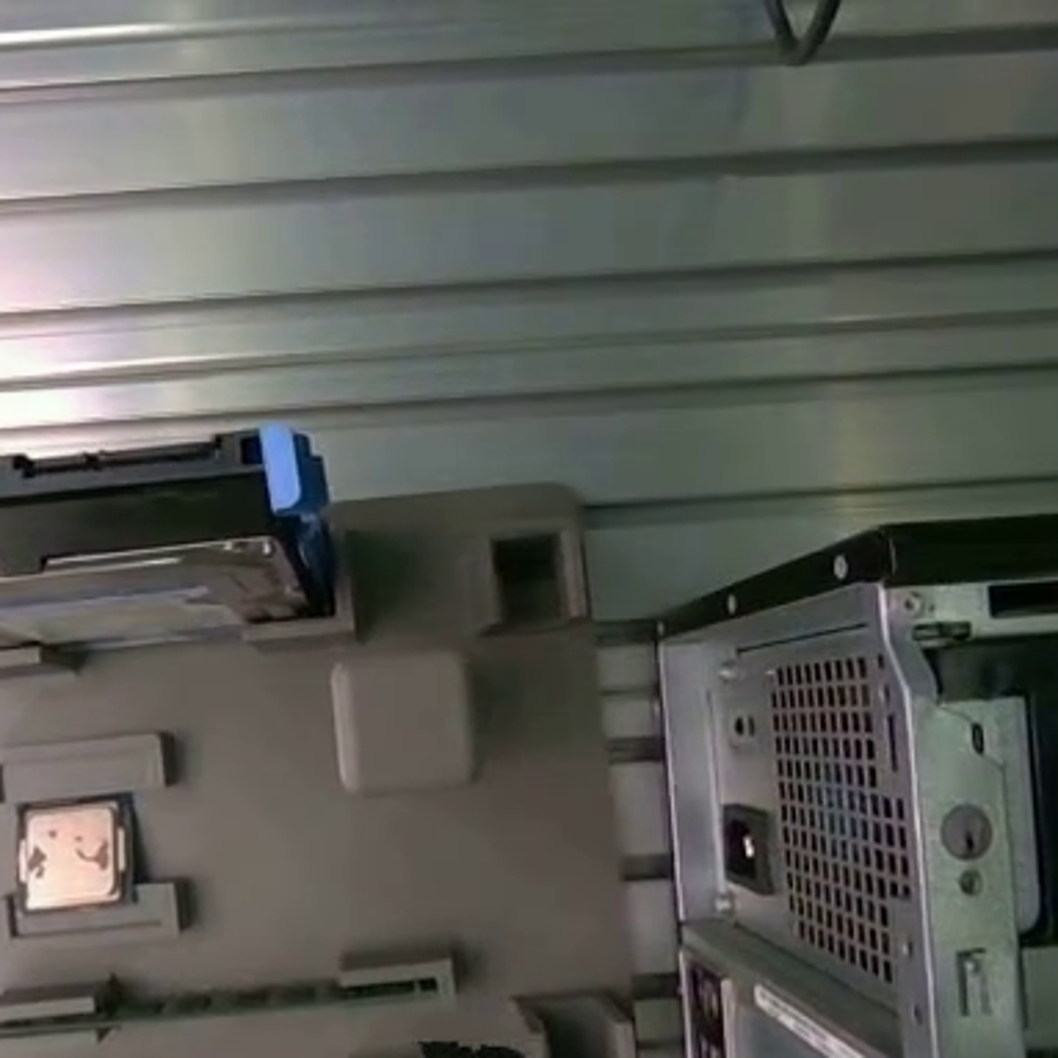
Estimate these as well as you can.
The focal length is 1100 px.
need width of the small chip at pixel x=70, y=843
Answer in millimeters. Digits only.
34
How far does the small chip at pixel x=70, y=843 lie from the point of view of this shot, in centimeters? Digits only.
35
